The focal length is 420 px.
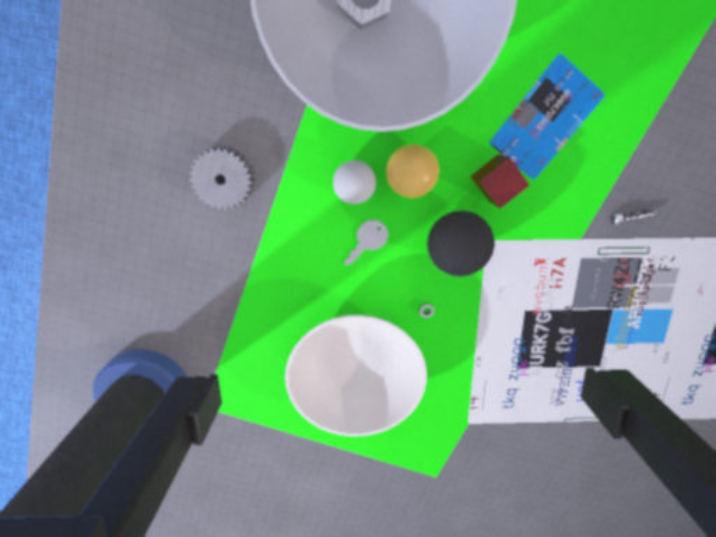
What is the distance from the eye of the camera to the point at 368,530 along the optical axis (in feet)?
1.701

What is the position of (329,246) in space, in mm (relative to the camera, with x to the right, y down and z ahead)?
(-27, -20, 390)

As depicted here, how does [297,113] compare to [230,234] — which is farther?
[230,234]

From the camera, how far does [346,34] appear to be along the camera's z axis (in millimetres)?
326

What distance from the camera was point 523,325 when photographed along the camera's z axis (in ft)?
1.385

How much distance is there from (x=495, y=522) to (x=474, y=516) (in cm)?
2.9

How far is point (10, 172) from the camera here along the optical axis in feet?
3.820

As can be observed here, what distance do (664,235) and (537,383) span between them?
18.9 centimetres

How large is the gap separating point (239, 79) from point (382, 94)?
0.116 m

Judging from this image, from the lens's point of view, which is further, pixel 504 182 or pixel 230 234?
pixel 230 234

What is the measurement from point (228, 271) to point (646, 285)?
40.4 cm

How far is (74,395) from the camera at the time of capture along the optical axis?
1.446 ft

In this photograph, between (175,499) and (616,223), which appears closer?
(616,223)

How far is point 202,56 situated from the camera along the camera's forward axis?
33.3 cm

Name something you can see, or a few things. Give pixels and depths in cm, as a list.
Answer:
- bowl (355, 375): 43.4 cm
- gear (214, 182): 34.9 cm
- ball (354, 182): 33.4 cm
- nut (425, 313): 41.1 cm
- key (368, 238): 38.5 cm
- cube (499, 181): 34.2 cm

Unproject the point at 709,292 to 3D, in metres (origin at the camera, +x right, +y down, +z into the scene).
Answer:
(0.347, 0.024, 0.414)

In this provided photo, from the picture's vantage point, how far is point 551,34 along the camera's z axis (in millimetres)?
333

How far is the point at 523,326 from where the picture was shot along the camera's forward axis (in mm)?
423
